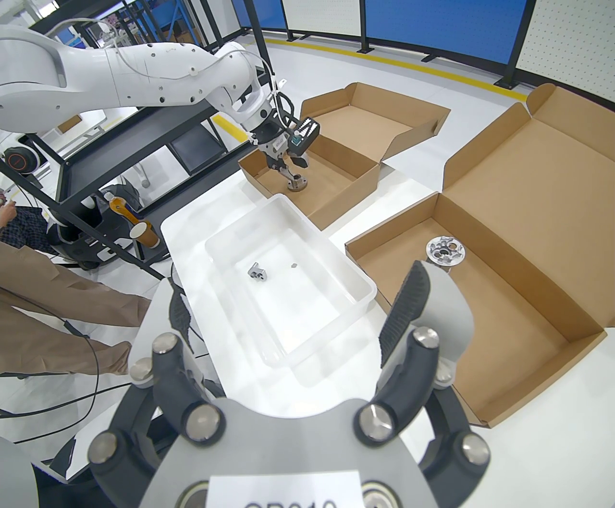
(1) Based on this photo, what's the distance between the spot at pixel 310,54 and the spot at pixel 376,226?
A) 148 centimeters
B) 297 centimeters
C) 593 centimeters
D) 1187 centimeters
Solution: B
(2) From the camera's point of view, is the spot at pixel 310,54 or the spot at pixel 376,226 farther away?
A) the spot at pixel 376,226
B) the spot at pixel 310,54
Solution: B
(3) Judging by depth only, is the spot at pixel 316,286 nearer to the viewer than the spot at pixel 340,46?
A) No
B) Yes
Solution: B
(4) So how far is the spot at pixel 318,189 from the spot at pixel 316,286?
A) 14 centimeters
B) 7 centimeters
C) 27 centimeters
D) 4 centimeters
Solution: C
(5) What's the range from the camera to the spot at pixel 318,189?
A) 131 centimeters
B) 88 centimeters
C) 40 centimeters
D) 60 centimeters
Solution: D
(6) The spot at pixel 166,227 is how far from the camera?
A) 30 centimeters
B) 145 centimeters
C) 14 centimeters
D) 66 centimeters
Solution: D
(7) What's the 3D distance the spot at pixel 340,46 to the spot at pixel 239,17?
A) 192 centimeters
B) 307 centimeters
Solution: A
